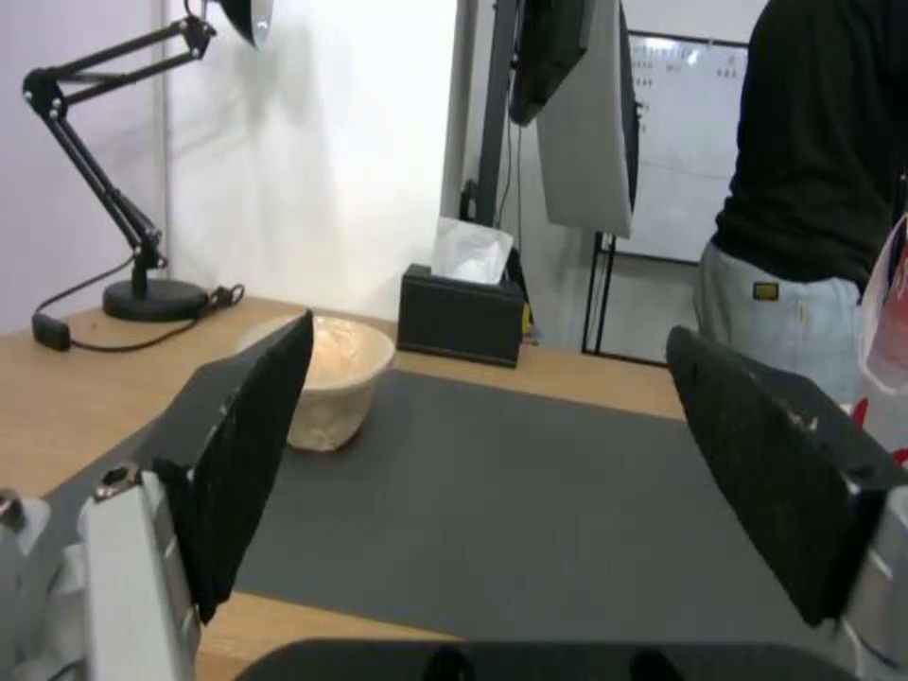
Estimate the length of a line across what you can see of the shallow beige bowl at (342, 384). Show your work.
Actual span ≈ 14.9 cm
Edges: (328, 450), (357, 323)
Span in the image = sqrt((357 - 328)^2 + (450 - 323)^2) = 130 px
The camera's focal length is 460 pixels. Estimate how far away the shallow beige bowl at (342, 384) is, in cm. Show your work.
Distance = focal length * actual span / span in the image = 460 * 14.9 / 130 = 52.7 cm
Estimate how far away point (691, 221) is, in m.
2.57
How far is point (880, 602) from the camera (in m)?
0.07
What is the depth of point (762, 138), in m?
1.09
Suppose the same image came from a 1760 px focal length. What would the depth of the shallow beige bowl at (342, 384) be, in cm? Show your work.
Distance = focal length * actual span / span in the image = 1760 * 14.9 / 130 = 201.7 cm
